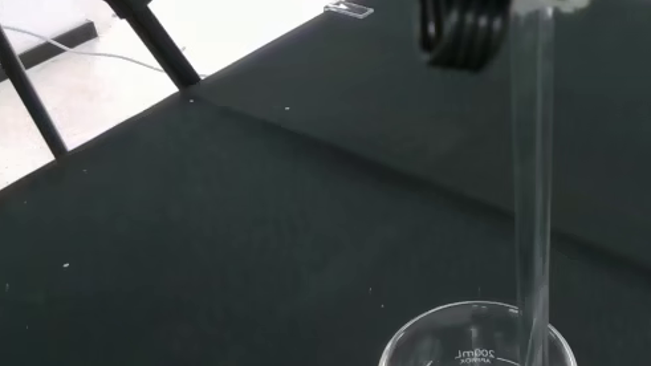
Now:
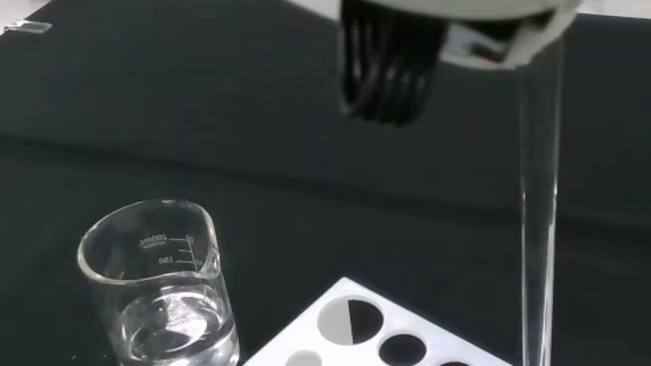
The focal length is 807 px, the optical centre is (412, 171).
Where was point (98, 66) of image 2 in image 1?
[417, 67]
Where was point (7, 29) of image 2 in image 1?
[327, 9]
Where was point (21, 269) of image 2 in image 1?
[298, 319]
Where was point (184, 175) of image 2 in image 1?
[504, 229]
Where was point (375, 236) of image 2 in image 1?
out of view
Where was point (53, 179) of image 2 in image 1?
[350, 202]
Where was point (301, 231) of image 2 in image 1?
out of view
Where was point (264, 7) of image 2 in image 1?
[617, 17]
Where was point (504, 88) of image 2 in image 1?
out of view
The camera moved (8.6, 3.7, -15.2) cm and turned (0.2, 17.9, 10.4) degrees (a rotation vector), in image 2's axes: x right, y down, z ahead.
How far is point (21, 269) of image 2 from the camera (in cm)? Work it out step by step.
Same point in image 1: (298, 319)
Lens distortion: small
Corrected for the turn = (298, 319) rotated by (-0.2, -17.9, -10.4) degrees = (54, 380)
Disparity in y = 380 − 269 = 111 px
Pixels from centre = 380 − 171 = 209 px
Depth = (focal length × move down − pixels from centre × move ahead) / disparity = (807 × 3.7 − 209 × (-15.2)) / 111 = (2985.9 − (-3176.8)) / 111 = 6162.7 / 111 = 55.5 cm
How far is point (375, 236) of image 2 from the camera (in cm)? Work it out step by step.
Same point in image 1: out of view, so can't triangulate
Estimated depth ≈ 56.3 cm
